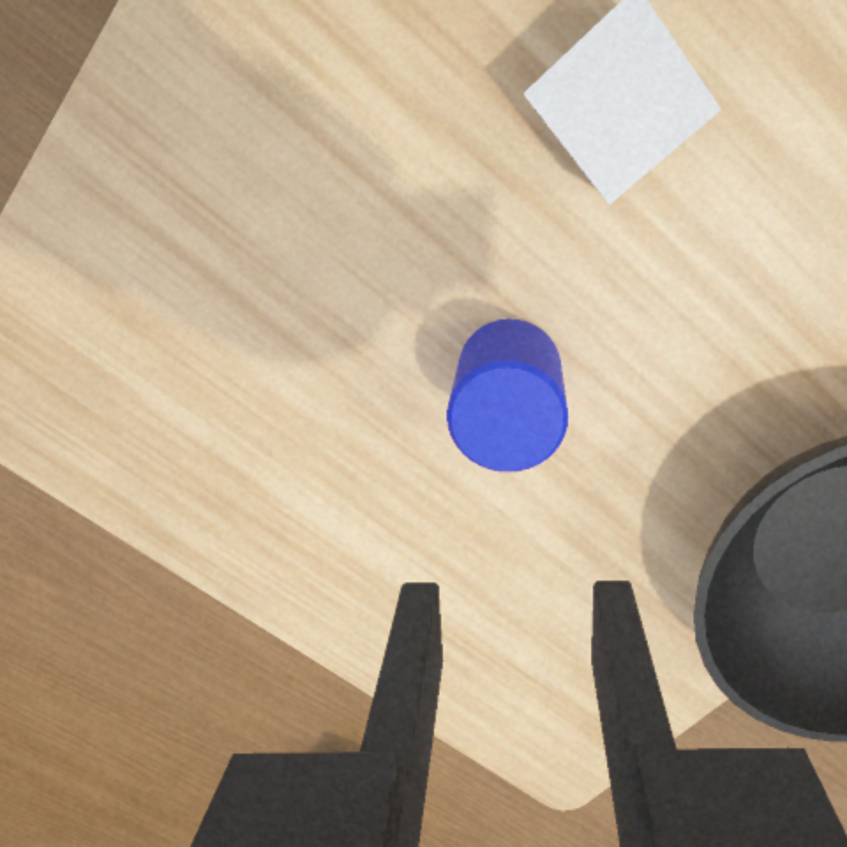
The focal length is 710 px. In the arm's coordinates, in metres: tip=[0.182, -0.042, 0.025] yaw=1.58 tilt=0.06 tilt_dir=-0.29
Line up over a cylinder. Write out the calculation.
Cylinder: at (509, 397)
Where the gripper would land: (519, 405)
Gap right in the image ~ -0.002 m
Gap up in the image ~ 0.002 m
Image right, in the arm's axes = (cos(yaw), sin(yaw)) = (cos(1.58), sin(1.58)) = (-0.009, 1.000)
Image up, in the arm's axes = (-sin(yaw), cos(yaw)) = (-1.000, -0.009)
Move = gap right * image right + gap up * image up = -0.002 * (-0.009, 1.000) + 0.002 * (-1.000, -0.009) = (-0.002, -0.002) m
Goal = tip + move = (0.182, -0.042) + (-0.002, -0.002) = (0.180, -0.044) m
Distance to move = sqrt((-0.002)**2 + (-0.002)**2) = 0.003 m
Lined up already (within 0.02 m)? 0.003 < 0.02, so yes
